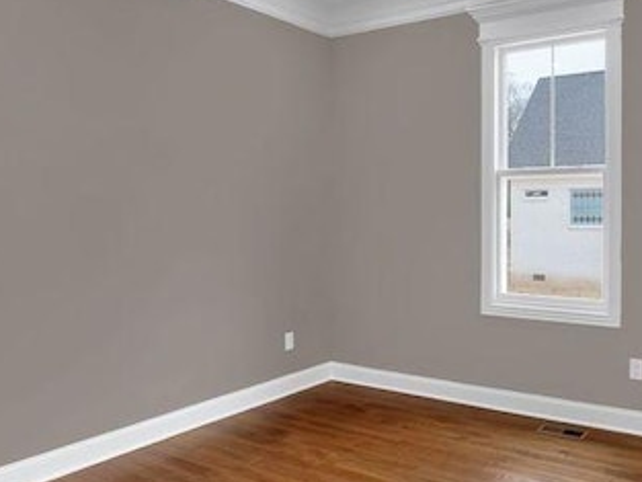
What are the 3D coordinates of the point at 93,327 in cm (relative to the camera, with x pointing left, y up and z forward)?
(117, -45, 351)

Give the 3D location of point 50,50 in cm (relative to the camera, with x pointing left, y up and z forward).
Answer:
(133, 97, 329)

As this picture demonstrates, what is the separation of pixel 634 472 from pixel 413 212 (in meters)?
2.25

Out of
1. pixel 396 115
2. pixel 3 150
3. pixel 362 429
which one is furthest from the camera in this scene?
pixel 396 115

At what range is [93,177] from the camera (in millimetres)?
3481

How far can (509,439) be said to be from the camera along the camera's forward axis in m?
3.43

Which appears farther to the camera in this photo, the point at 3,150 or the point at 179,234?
the point at 179,234

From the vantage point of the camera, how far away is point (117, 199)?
3.59m

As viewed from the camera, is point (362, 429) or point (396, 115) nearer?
point (362, 429)

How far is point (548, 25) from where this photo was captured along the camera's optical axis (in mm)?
3610

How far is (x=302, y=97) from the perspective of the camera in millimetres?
4631

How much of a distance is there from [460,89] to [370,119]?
0.79 m

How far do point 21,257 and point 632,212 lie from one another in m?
3.27

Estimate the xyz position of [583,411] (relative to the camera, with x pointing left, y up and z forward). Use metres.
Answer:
(-1.63, -1.06, 3.57)

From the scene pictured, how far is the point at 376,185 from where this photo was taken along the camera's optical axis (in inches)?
181

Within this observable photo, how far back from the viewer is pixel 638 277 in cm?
331

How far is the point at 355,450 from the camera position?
11.3ft

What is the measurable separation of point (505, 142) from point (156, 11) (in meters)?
2.34

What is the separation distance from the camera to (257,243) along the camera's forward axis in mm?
4337

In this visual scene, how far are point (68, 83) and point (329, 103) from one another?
79.6 inches

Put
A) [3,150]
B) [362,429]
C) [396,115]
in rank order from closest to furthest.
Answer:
[3,150], [362,429], [396,115]

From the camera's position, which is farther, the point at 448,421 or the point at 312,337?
the point at 312,337

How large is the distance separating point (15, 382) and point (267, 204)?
72.2 inches
